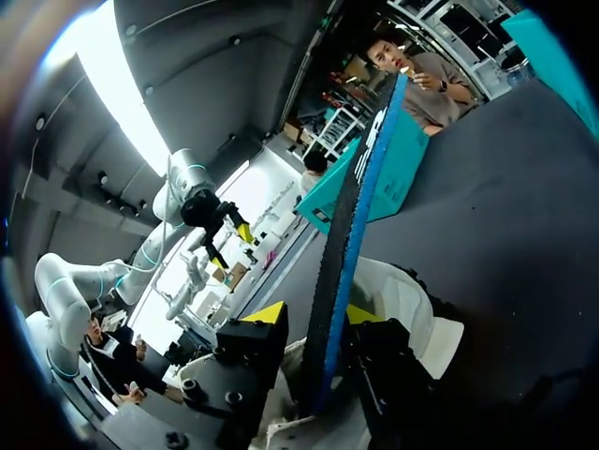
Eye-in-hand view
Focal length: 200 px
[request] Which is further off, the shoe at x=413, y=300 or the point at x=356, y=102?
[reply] The point at x=356, y=102, I'd say.
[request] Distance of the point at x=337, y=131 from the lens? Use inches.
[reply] Depth: 136.4 inches.
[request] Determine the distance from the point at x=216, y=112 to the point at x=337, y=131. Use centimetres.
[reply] About 253.5 centimetres.
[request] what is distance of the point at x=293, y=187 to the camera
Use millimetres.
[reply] Estimated at 4451 millimetres.
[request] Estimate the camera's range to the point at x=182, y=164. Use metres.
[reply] About 0.435 metres from the camera.
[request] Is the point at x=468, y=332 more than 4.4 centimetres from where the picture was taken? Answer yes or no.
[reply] Yes
